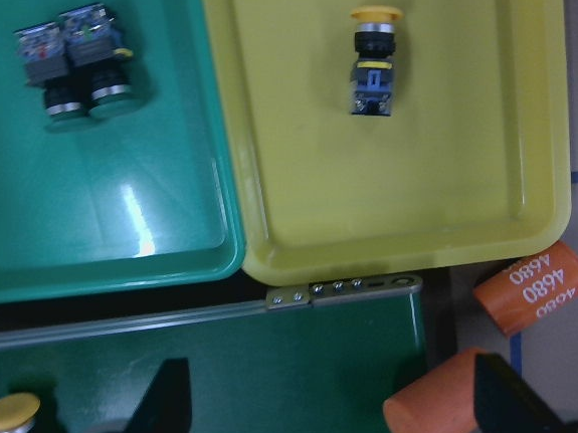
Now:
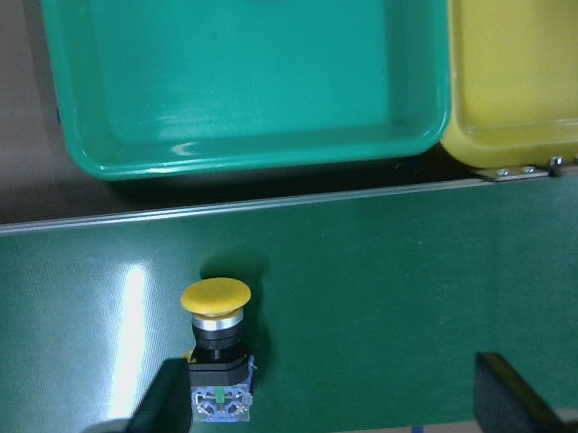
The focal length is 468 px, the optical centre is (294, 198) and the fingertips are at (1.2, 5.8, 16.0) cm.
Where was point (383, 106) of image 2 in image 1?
[203, 235]
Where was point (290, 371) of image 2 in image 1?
out of view
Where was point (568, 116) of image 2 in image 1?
[357, 237]
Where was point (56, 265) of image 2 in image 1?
out of view
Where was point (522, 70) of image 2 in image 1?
[316, 200]
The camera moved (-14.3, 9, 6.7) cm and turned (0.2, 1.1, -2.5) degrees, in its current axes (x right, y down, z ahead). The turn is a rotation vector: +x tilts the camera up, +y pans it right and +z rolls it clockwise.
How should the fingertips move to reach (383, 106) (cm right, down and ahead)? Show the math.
Match in image 1: (203, 235)
Lens distortion: small
Without the rotation = (203, 235) rotated by (-0.2, -1.1, 2.5) degrees = (192, 233)
Parallax in x = 192 - 383 = -191 px
Pixels from centre = 192 - 294 = -102 px
Depth = (focal length * move right - pixels from centre * move ahead) / parallax = (468 * (-14.3) - (-102) * 6.7) / (-191) = (-6692.4 - (-683.4)) / (-191) = -6009 / (-191) = 31.5 cm
Right of the camera = (x - centre x) * depth / focal length = (383 - 294) * 31.5 / 468 = 6.0 cm
Down from the camera = (y - centre y) * depth / focal length = (106 - 198) * 31.5 / 468 = -6.2 cm
From the fingertips = (right, down, depth) - fingertips = (6.0, -6.2, 31.5) - (1.2, 5.8, 16.0) = (4.8, -12.0, 15.5) cm
Would closing now pinch that exact spot? no
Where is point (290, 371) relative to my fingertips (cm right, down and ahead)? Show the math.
Match in image 1: out of view, so can't triangulate
Depth ≈ 28.7 cm
Right of the camera = (x - centre x) * depth / focal length = (290 - 294) * 28.7 / 468 = -0.2 cm
Down from the camera = (y - centre y) * depth / focal length = (371 - 198) * 28.7 / 468 = 10.6 cm
From the fingertips = (right, down, depth) - fingertips = (-0.2, 10.6, 28.7) - (1.2, 5.8, 16.0) = (-1.4, 4.8, 12.7) cm
Would closing now pinch that exact spot? no
